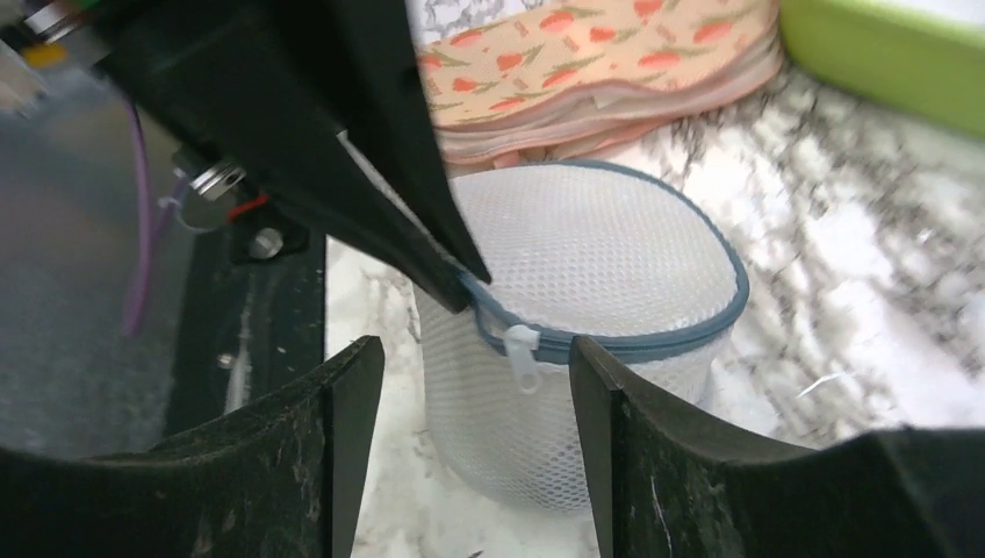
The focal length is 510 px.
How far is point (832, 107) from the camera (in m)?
0.364
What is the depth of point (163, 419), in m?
0.366
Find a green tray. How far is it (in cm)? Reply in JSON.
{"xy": [904, 57], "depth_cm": 30.5}
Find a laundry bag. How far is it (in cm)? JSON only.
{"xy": [613, 264], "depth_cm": 20.9}
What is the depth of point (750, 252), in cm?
32.6
